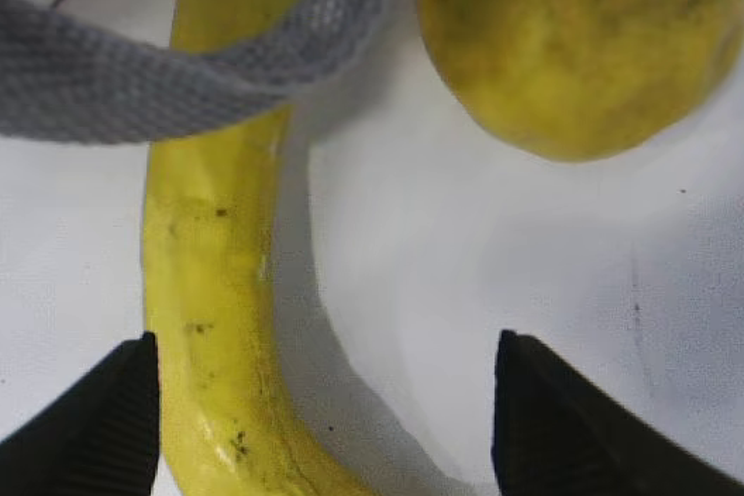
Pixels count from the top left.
(1) Measure the sideways offset of the banana from the jaws. Report lengths in cm.
Solution: left by 2.6
(2) How would the gripper need to translate, in its own coordinates, for its tips to touch the pear (cm)?
Solution: right by 5.5, then up by 5.1, then forward by 4.8
(3) how far forward must the claw go to be level with the banana
Report lengths in cm. Just the number.
Solution: 5.6
